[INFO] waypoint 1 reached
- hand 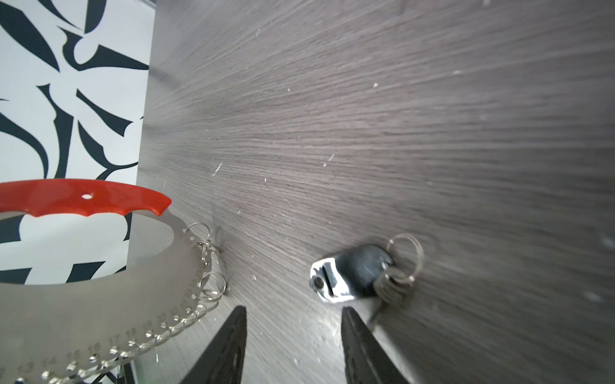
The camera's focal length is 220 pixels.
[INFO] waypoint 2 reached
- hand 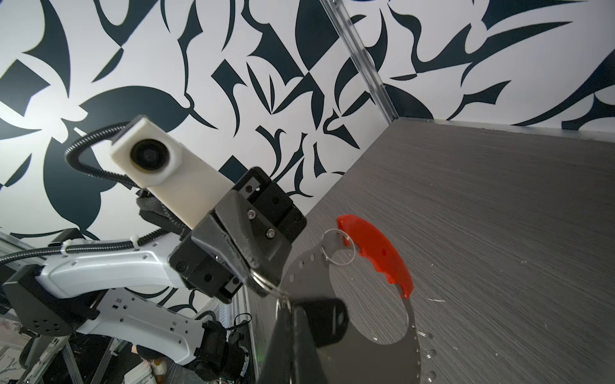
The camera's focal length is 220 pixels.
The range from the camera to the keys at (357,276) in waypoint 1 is ten centimetres.
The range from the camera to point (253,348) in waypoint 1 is sixteen centimetres.
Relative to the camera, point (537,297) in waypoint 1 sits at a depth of seven centimetres.
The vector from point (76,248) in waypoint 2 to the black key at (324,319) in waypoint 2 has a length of forty centimetres.
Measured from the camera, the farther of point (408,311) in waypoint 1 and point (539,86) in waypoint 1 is point (408,311) in waypoint 1.
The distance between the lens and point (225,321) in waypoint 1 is eight centimetres.
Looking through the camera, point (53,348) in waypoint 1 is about twelve centimetres away.
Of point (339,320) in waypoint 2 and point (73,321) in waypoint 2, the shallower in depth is point (339,320) in waypoint 2.
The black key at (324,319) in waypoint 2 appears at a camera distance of ten centimetres.
